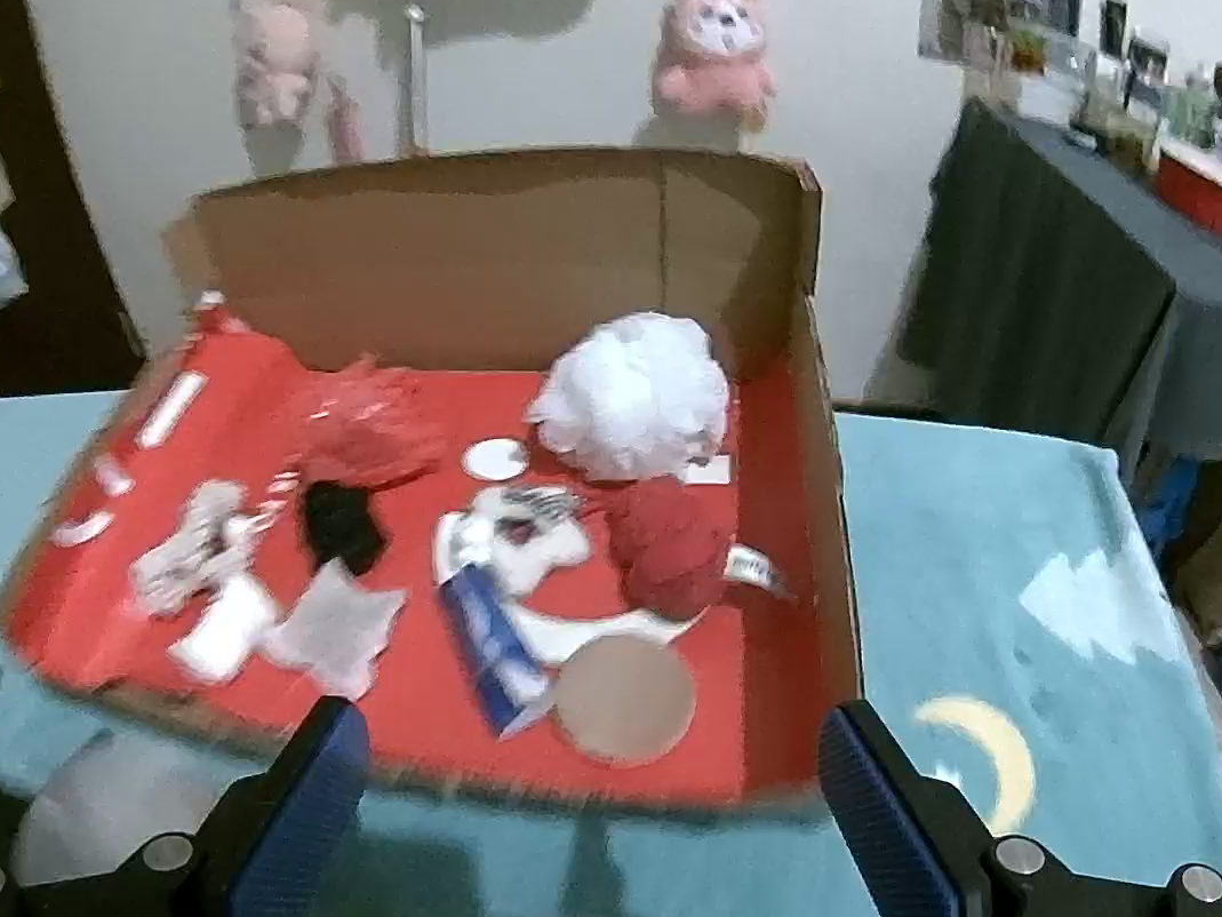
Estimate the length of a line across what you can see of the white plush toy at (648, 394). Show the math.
Actual span: about 9.1 cm
Edges: (544, 445), (716, 362)
Apparent span = sqrt((716 - 544)^2 + (445 - 362)^2) = 191 px
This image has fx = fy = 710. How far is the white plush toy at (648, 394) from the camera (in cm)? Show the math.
Distance = focal length * actual span / apparent span = 710 * 9.1 / 191 = 33.8 cm
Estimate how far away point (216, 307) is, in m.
0.39
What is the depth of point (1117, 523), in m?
0.30
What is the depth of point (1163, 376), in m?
0.50
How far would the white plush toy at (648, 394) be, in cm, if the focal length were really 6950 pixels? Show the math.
Distance = focal length * actual span / apparent span = 6950 * 9.1 / 191 = 331.1 cm
